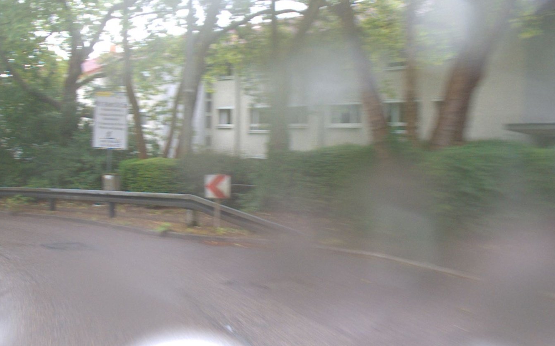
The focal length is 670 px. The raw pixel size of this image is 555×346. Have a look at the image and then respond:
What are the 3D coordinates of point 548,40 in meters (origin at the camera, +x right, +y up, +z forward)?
(9.72, 4.54, 24.56)

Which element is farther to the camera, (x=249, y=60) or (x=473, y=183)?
(x=249, y=60)

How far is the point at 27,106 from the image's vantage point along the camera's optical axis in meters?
27.4

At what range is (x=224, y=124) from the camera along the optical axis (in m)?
38.4

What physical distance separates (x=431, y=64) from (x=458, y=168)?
12.2 meters

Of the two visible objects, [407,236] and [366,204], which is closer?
[407,236]

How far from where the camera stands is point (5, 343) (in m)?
6.24

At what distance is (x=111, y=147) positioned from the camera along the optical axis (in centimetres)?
2404

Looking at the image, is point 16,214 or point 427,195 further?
point 16,214

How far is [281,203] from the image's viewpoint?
17850 millimetres

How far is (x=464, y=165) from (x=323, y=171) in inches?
188

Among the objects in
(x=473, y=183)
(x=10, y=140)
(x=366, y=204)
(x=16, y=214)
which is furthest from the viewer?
(x=10, y=140)

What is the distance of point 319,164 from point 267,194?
2220 mm

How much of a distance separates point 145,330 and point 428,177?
661 centimetres

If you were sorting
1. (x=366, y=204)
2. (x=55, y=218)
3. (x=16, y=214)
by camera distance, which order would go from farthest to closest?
(x=16, y=214) → (x=55, y=218) → (x=366, y=204)

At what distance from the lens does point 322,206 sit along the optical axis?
16518 millimetres

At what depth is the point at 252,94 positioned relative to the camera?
30.1 metres

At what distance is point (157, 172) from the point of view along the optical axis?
20935 millimetres

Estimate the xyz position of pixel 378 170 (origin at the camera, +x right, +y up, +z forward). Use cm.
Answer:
(221, 5, 1489)

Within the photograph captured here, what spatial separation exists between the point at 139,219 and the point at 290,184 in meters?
4.34

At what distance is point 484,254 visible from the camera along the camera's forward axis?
10.8 meters

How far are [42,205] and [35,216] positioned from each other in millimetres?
4062

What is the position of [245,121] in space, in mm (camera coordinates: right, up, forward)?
(-1764, 2697, 36825)
